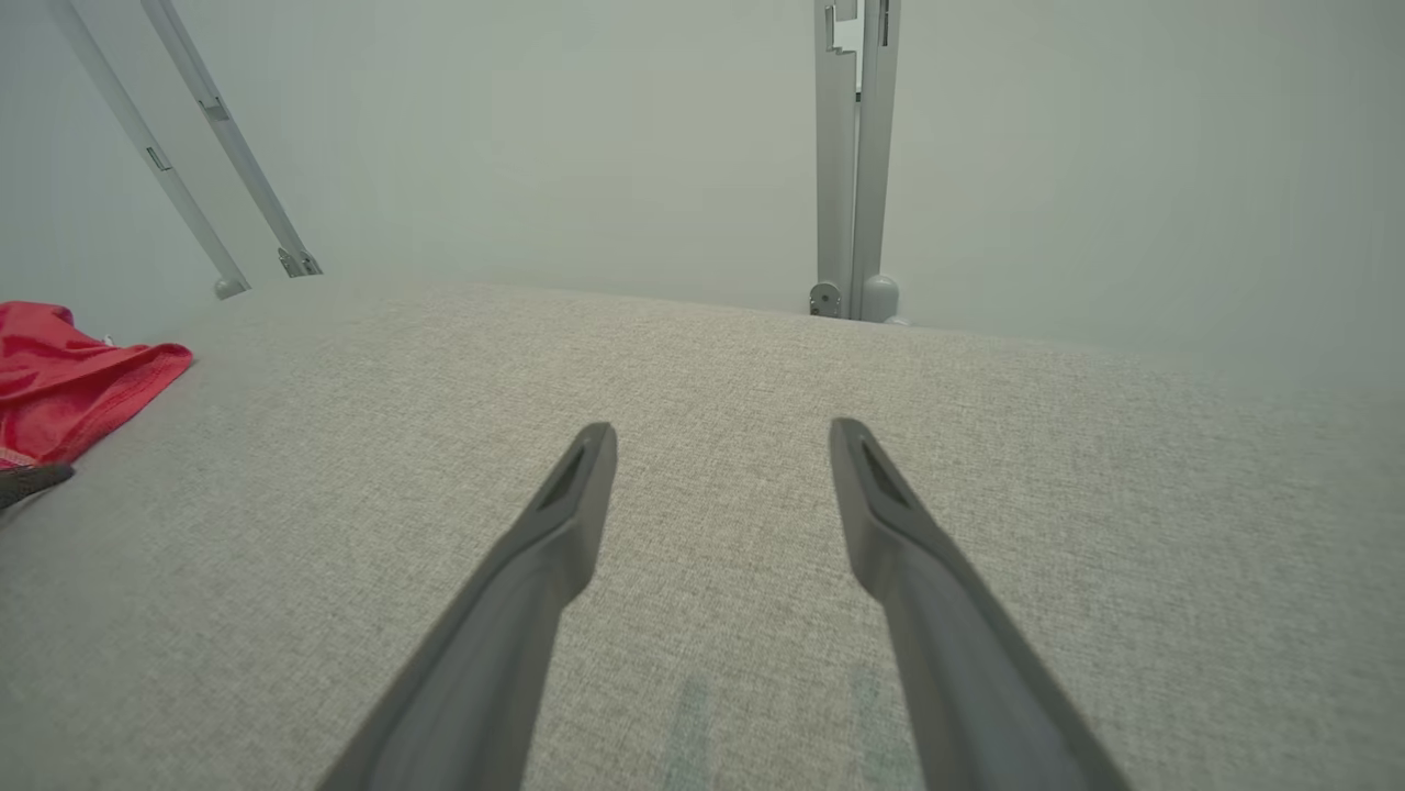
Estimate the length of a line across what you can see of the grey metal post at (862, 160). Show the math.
Real size: about 7.1 cm
Edges: (816, 160), (888, 160)
Size in the image = 888 - 816 = 72 px
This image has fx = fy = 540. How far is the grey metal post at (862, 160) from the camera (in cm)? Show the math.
Depth = focal length * real size / size in the image = 540 * 7.1 / 72 = 53.2 cm
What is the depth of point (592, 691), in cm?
15.8
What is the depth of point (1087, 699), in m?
0.140
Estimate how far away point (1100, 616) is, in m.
0.157
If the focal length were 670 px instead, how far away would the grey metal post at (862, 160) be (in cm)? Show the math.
Depth = focal length * real size / size in the image = 670 * 7.1 / 72 = 66.1 cm
